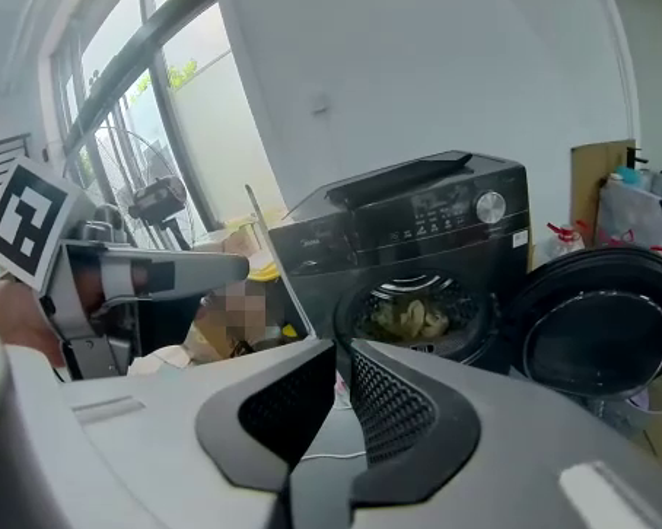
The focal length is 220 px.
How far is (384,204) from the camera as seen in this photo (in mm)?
398

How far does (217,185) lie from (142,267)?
1856mm

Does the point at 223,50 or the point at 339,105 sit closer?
the point at 339,105

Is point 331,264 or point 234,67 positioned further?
point 234,67

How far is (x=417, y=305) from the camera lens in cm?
82.2

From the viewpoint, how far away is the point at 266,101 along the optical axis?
0.97 metres

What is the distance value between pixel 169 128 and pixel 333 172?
1581 mm

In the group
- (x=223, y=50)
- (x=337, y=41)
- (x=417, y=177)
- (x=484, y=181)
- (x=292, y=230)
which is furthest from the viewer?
(x=223, y=50)

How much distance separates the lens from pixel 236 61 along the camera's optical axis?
0.88 meters

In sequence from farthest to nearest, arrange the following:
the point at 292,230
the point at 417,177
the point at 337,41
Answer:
the point at 337,41
the point at 292,230
the point at 417,177

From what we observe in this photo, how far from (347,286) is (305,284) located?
106mm

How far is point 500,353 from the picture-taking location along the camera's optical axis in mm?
541

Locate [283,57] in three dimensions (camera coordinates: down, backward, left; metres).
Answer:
(-1.042, -0.835, 0.265)

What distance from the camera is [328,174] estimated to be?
3.652ft

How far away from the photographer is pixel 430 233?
407mm

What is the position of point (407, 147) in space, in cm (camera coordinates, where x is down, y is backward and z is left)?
(-57.2, -95.4, -37.5)

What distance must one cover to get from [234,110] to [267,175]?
1.806 feet

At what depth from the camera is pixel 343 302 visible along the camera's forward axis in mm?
550

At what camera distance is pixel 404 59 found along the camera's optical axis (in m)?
0.73

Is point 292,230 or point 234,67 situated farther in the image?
point 234,67

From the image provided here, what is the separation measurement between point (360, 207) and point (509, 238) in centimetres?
32.7

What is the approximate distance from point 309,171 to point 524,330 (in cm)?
113.5

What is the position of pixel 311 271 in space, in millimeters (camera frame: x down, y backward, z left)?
(17, -521, 46)
